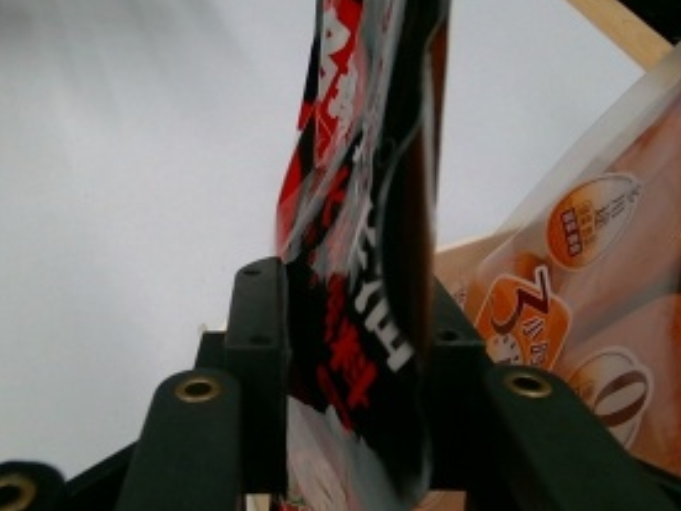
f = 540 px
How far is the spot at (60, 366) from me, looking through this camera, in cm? 25.2 cm
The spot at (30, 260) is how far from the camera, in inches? 11.1 in
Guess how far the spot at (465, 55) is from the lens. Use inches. 16.7 in
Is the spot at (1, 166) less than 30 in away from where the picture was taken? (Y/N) Y
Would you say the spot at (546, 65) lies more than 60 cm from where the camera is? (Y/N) N
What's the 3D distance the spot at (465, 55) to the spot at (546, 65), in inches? 2.4 in
